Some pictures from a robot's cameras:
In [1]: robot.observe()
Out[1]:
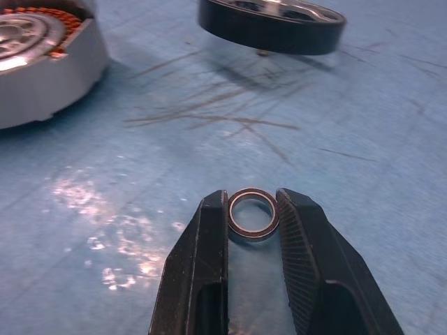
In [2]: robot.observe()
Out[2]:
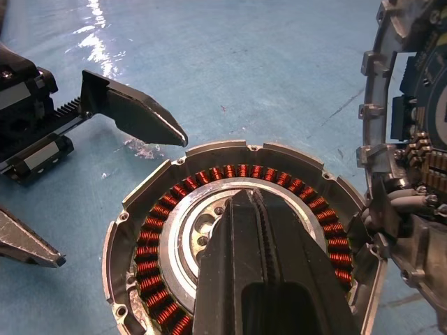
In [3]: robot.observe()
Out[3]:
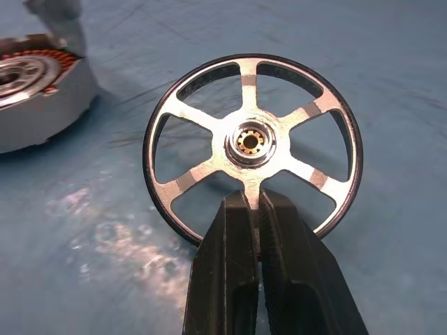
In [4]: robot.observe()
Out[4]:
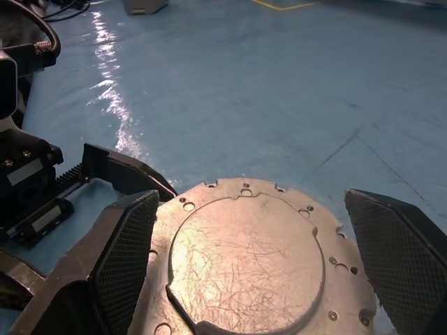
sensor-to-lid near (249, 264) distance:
8.8 centimetres
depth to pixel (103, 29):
55.6 centimetres
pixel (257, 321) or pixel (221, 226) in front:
pixel (257, 321)
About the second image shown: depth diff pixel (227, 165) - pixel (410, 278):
5.7 centimetres
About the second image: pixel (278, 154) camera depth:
11.8 centimetres
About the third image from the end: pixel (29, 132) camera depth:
15.5 centimetres
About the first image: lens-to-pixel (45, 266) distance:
10.0 centimetres
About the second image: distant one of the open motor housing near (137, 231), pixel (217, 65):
pixel (217, 65)
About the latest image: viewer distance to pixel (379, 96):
26.8 centimetres
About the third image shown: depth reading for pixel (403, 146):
15.6 centimetres
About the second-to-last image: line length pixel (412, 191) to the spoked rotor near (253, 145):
9.2 centimetres
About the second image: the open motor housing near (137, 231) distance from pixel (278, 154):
6.5 centimetres
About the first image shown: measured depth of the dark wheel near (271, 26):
13.0 centimetres
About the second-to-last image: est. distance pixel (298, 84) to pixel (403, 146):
9.0 centimetres
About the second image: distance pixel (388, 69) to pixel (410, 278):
5.9 centimetres
